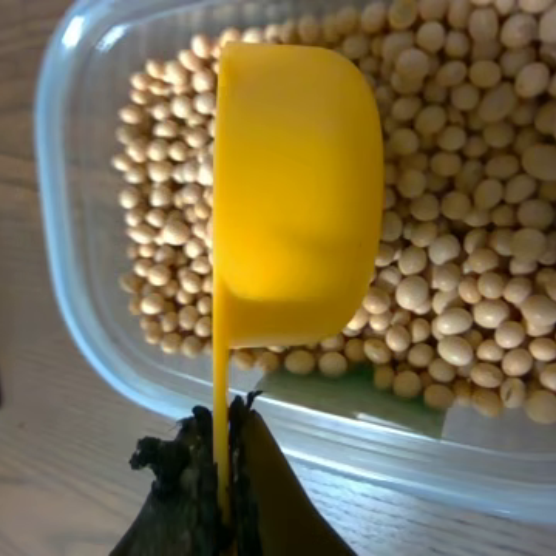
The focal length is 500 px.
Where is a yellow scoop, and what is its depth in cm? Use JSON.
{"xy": [297, 159], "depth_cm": 9.1}
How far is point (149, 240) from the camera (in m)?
0.155
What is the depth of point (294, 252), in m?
0.093
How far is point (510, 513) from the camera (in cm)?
10.1
